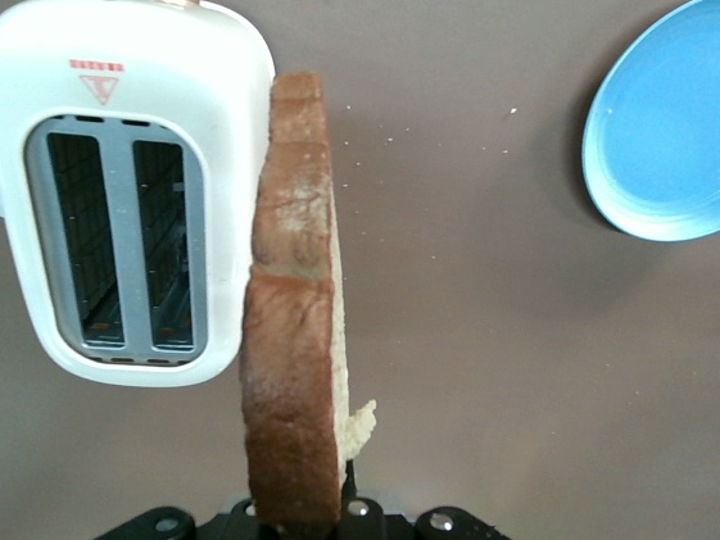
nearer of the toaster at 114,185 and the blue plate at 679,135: the toaster
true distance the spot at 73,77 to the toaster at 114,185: 5.3 cm
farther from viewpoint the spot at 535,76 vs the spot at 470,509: the spot at 470,509
